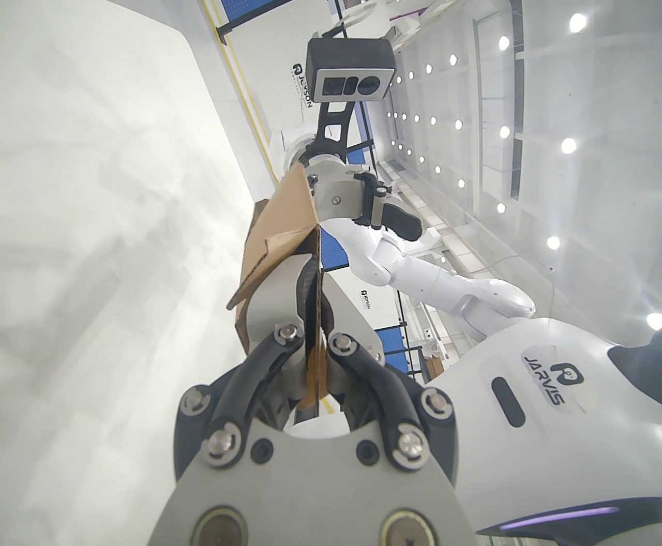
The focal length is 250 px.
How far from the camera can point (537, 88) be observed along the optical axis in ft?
10.332

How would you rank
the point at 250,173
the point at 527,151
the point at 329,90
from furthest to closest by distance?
1. the point at 527,151
2. the point at 250,173
3. the point at 329,90

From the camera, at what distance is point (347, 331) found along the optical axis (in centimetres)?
9.6

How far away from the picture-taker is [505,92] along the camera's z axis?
3.690 meters

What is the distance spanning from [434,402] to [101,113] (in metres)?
0.409

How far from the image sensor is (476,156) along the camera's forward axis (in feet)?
15.593

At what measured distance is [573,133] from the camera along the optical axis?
2.867 metres

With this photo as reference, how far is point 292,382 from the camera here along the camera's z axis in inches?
3.60

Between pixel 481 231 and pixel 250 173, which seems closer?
pixel 250 173

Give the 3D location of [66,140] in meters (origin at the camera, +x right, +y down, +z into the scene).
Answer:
(-0.244, -0.134, 0.221)

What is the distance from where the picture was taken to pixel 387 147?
659.6 centimetres

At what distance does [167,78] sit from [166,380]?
47.5 cm

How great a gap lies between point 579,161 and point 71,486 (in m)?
4.816

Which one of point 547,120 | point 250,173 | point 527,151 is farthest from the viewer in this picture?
point 527,151

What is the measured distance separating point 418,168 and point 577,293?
4.654m

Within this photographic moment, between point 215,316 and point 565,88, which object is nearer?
point 215,316

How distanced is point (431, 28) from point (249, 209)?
6882mm

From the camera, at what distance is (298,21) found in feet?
6.905

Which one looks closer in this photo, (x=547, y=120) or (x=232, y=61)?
(x=232, y=61)

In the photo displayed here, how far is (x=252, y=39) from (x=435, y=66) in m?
4.748

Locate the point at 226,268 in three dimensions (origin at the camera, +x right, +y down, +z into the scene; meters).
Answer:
(-0.171, -0.017, 0.470)

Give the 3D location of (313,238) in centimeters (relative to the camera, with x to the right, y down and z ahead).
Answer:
(-0.1, -2.1, 13.4)

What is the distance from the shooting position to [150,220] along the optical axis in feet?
1.019
